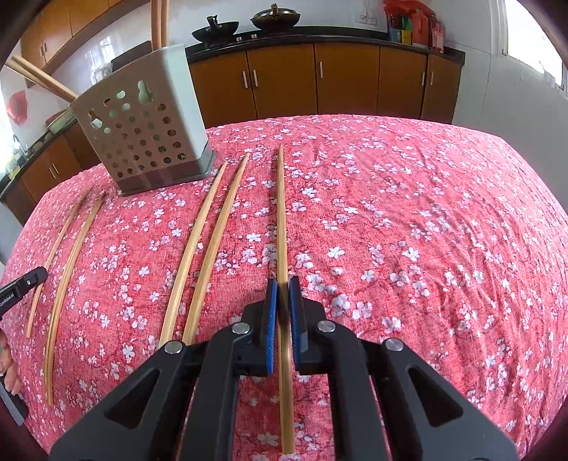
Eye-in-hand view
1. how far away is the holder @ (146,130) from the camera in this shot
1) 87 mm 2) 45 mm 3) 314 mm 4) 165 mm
4
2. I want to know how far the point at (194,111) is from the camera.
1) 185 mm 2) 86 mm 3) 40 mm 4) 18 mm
1
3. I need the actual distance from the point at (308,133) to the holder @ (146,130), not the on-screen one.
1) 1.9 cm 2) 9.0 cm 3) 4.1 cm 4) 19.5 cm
4
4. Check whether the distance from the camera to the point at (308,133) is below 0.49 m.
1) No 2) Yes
2
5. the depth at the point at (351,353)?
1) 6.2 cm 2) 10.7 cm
1
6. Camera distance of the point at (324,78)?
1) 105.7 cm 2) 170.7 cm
1
